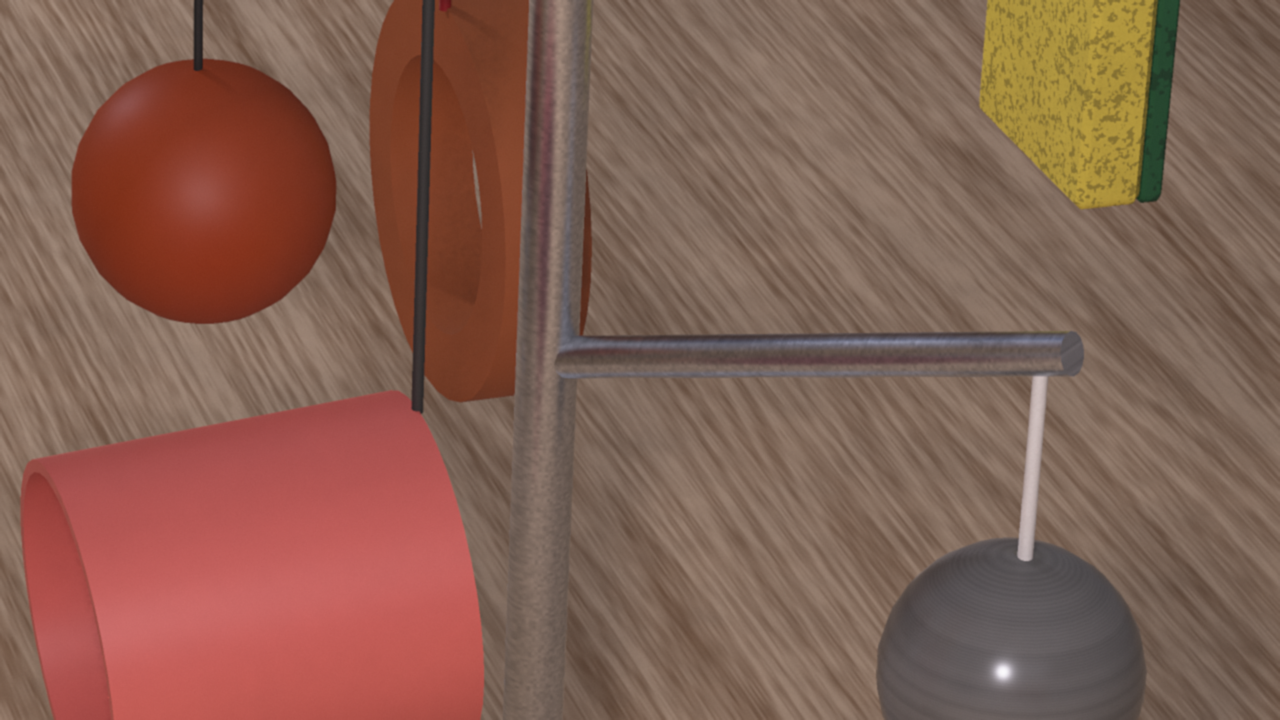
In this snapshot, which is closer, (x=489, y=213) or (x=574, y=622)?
(x=489, y=213)

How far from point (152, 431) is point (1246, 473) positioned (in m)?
0.366

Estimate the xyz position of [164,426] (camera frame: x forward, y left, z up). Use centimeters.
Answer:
(177.3, 15.9, -2.2)

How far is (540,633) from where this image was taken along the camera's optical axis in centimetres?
138.3

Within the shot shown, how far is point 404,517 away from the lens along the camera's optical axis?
1218mm

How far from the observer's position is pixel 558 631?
138.6cm

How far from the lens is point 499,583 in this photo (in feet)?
5.523

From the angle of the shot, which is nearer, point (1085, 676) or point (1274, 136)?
point (1085, 676)

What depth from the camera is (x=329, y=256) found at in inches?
74.82

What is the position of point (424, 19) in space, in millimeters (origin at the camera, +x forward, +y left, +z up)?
(1197, 49, 77)

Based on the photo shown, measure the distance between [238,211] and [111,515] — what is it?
0.399 ft

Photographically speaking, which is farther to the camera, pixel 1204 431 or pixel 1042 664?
pixel 1204 431

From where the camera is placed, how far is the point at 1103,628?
4.223 feet

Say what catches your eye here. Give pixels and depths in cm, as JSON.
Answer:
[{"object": "ball", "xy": [203, 191], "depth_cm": 130.0}]

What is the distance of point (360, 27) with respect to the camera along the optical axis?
2.096m

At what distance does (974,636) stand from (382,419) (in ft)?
0.514

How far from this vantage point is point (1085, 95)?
137.1 cm

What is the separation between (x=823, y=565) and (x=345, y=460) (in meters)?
0.498
